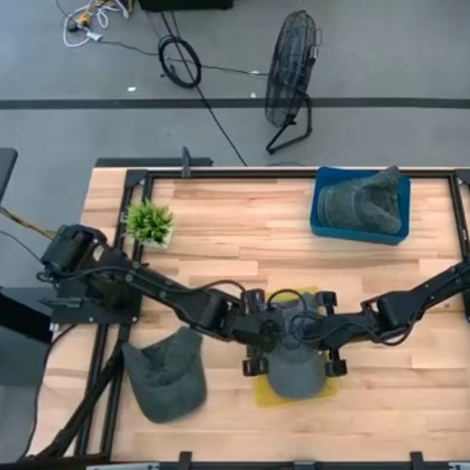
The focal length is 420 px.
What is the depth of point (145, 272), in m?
0.686
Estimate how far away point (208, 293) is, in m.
0.738
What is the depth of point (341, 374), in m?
0.869
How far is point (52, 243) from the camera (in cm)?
66.9
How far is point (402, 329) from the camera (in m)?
0.772
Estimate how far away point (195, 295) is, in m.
0.726
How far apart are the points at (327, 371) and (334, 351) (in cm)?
4.5
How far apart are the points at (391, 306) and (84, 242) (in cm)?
54.9
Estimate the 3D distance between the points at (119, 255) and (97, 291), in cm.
26.6
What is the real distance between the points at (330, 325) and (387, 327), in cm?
10.6
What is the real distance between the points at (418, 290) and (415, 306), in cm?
2.9
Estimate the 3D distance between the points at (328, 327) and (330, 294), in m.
0.142
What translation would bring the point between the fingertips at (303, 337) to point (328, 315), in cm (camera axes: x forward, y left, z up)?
-5.0, -5.4, 6.1
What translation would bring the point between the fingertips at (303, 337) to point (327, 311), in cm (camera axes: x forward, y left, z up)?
-4.6, -5.1, 6.9
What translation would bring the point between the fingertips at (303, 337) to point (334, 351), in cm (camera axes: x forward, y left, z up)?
-7.5, -6.6, -1.2
